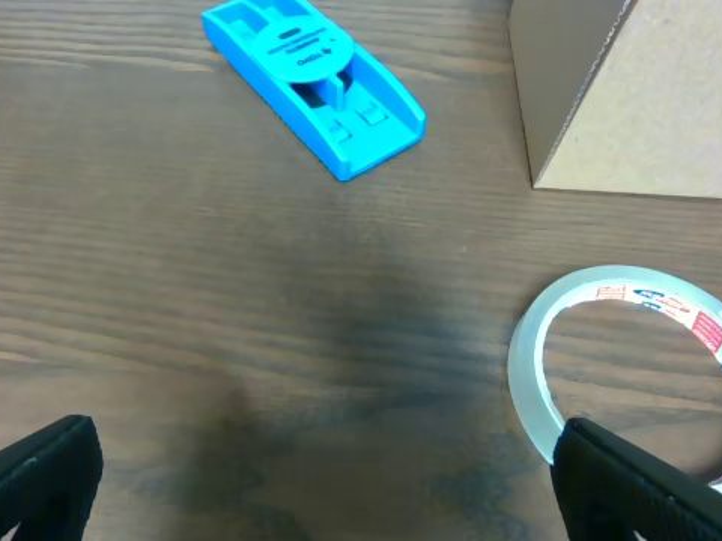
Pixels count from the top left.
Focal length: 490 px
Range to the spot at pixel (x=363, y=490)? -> 17 centimetres.
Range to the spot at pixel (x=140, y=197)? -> 23 centimetres.
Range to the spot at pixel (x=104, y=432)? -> 17 centimetres.
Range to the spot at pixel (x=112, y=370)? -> 18 centimetres.
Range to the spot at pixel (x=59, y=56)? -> 28 centimetres.
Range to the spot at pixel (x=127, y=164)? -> 24 centimetres.
